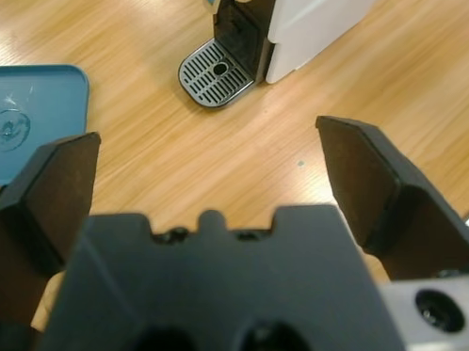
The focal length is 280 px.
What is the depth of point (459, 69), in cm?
37.0
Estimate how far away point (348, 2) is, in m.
0.303
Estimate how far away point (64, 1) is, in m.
0.430
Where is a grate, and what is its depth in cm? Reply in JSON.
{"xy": [212, 77], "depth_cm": 35.9}
